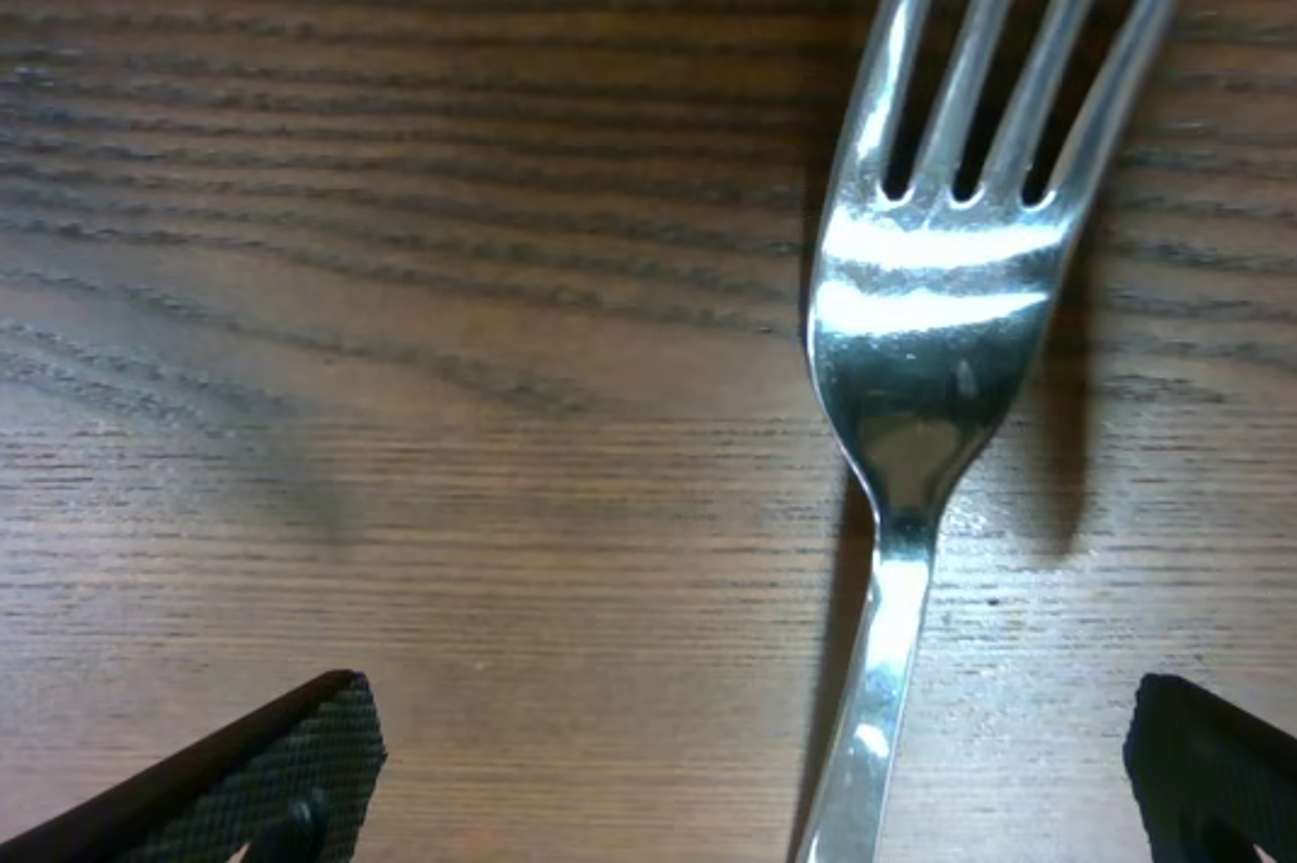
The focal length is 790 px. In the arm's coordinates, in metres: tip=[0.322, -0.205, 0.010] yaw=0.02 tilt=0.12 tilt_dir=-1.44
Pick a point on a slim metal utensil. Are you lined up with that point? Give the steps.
Slim metal utensil: at (936, 277)
Going straight down, the gripper lands at: (742, 597)
Error right in the image ≈ 0.020 m
Error up in the image ≈ 0.050 m
Image right, in the arm's axes = (cos(yaw), sin(yaw)) = (cos(0.02), sin(0.02)) = (1.000, 0.020)
Image up, in the arm's axes = (-sin(yaw), cos(yaw)) = (-0.020, 1.000)
Move = error right · image right + error up · image up = 0.020 · (1.000, 0.020) + 0.050 · (-0.020, 1.000) = (0.019, 0.050) m
Goal = tip + move = (0.322, -0.205) + (0.019, 0.050) = (0.341, -0.155) m
Distance to move = √(0.019² + 0.050²) = 0.053 m
Lined up (within 0.02 m)? 0.053 ≥ 0.02, so no
